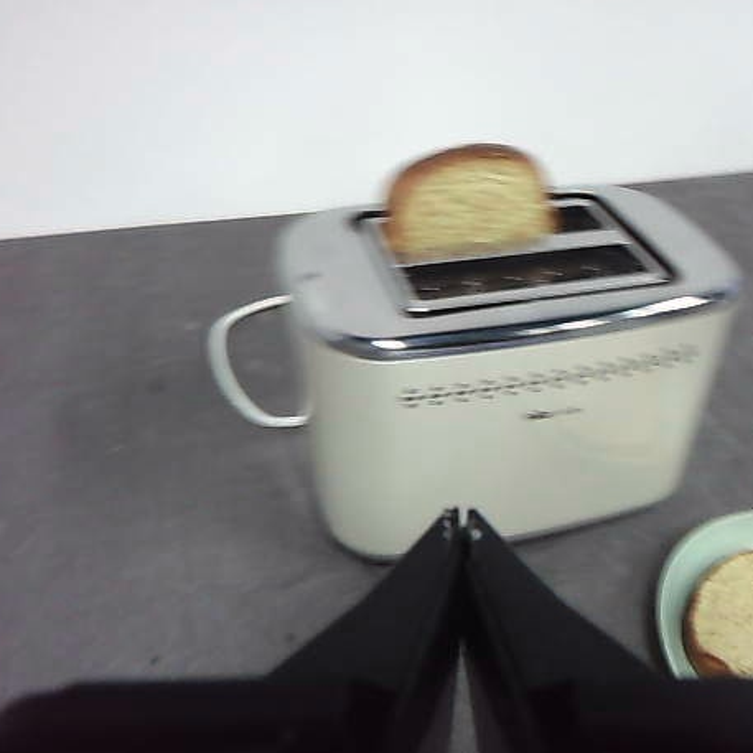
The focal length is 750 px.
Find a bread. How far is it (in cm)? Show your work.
Location: (465, 200)
Endpoints: (390, 215), (545, 184)
Size in pixels = √((545 - 390)² + (215 - 184)²) = 158 px
True size ≈ 9.4 cm
Depth = focal length · true size / size in pixels = 750 · 9.4 / 158 = 44.6 cm
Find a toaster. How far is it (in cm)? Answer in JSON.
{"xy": [526, 386], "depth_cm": 39.1}
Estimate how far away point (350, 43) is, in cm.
76.2
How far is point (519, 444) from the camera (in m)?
0.417
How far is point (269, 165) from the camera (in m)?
0.812
